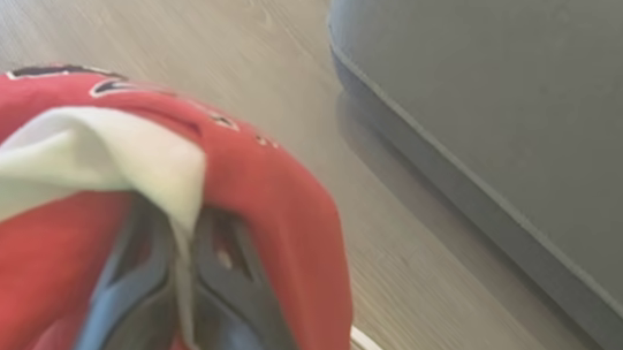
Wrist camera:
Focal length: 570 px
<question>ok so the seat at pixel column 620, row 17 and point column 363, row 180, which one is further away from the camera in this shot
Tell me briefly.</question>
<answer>Point column 363, row 180 sits farther back.</answer>
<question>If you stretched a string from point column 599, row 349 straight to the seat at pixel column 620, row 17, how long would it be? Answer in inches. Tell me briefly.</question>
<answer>Somewhere around 14.0 inches.</answer>
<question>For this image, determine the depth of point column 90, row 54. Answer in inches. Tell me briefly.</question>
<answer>Close to 28.0 inches.</answer>
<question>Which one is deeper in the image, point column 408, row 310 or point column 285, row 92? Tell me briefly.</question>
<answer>Point column 285, row 92 is the more distant one.</answer>
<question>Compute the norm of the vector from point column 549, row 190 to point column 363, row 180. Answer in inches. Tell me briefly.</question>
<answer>The distance is about 9.1 inches.</answer>
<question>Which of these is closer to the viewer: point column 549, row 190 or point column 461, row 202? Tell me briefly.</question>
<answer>That's point column 549, row 190.</answer>
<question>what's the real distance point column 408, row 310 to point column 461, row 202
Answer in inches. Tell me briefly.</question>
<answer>Roughly 4.8 inches.</answer>
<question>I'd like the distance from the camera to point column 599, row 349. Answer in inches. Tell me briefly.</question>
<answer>About 24.6 inches.</answer>
